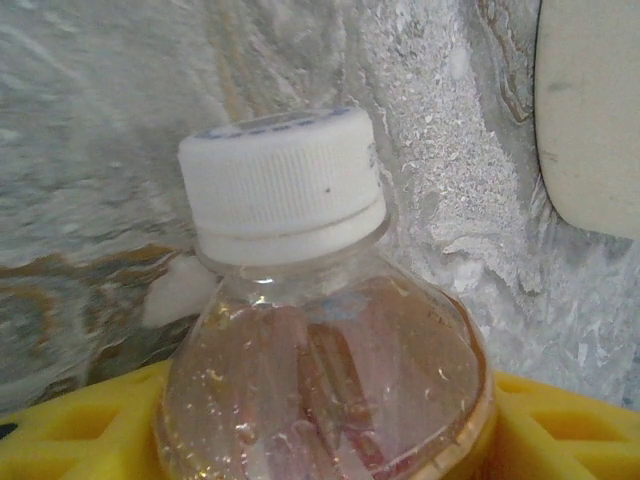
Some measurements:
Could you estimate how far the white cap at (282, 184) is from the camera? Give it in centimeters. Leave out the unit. 6.5
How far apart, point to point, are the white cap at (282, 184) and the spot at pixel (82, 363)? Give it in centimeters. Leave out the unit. 6.1
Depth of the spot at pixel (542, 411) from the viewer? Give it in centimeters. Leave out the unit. 6.8
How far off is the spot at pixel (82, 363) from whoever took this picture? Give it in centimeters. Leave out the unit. 8.4
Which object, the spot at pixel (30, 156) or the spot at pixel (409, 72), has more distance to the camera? spot at pixel (409, 72)
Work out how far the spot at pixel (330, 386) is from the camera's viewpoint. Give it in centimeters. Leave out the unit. 6.3
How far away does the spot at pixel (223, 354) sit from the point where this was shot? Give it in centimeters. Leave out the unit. 7.0
